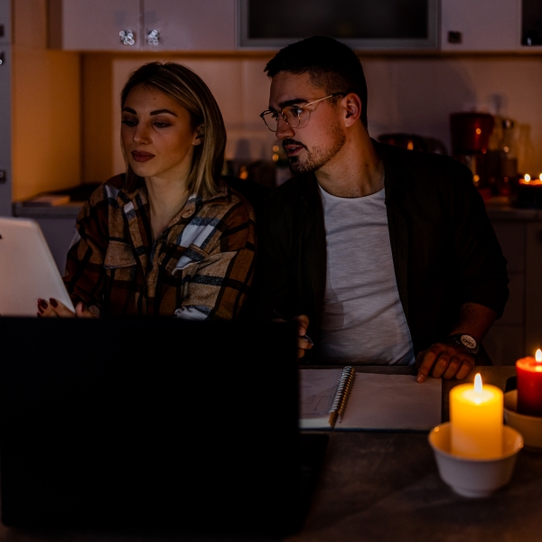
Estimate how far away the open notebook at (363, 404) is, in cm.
127.6
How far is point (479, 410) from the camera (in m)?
0.970
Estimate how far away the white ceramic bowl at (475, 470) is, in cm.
95.9
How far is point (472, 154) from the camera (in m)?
3.184
